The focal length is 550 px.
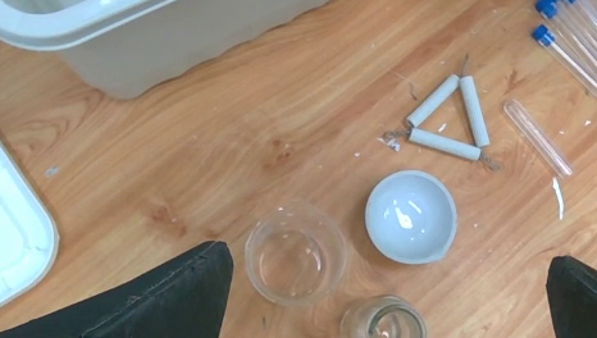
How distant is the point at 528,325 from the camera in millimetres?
379

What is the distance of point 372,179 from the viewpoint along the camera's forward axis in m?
0.402

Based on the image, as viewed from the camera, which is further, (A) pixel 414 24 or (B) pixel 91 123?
(A) pixel 414 24

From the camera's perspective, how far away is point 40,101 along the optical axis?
0.404 m

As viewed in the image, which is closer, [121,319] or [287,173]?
[121,319]

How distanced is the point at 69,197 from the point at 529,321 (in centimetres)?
32.9

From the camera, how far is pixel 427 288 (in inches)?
15.08

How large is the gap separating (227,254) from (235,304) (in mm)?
234

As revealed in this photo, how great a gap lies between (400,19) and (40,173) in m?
0.279

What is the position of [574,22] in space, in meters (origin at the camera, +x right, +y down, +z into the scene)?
(0.233, -0.125, 0.442)

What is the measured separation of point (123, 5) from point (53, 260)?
0.185 metres

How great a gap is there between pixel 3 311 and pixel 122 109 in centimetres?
14.7

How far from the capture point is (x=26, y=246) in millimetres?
373

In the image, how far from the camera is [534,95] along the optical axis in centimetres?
42.6

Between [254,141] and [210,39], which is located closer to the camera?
[210,39]

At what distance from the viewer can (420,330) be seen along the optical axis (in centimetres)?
29.7

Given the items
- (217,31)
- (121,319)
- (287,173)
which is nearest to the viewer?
(121,319)

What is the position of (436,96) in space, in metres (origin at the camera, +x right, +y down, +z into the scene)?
(0.104, -0.055, 0.410)

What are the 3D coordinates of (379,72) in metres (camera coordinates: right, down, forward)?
(0.063, -0.074, 0.424)

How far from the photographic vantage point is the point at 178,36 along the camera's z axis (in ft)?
1.114

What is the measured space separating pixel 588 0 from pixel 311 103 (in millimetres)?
256

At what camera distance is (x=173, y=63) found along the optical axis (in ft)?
1.242

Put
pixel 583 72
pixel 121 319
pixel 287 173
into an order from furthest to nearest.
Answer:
1. pixel 583 72
2. pixel 287 173
3. pixel 121 319
